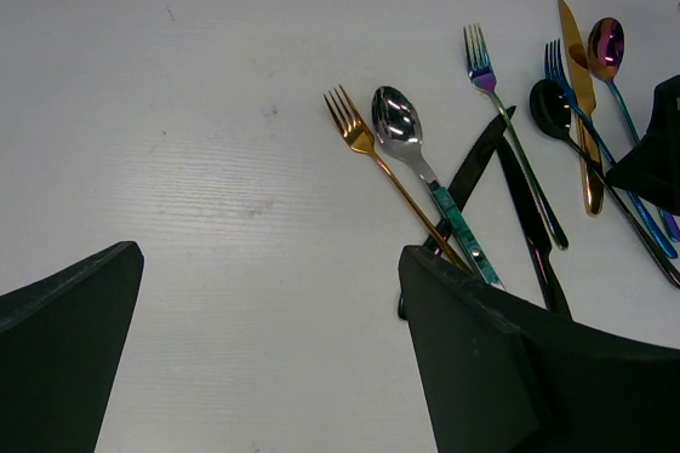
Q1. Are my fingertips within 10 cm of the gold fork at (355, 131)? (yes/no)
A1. No

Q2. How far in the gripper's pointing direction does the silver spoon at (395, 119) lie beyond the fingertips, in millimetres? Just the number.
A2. 217

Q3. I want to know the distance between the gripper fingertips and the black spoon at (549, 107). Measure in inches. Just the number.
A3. 14.0

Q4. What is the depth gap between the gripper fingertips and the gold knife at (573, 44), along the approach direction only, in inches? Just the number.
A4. 12.3

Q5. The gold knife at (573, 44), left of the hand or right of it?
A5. right

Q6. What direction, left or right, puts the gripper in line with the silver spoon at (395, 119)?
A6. right

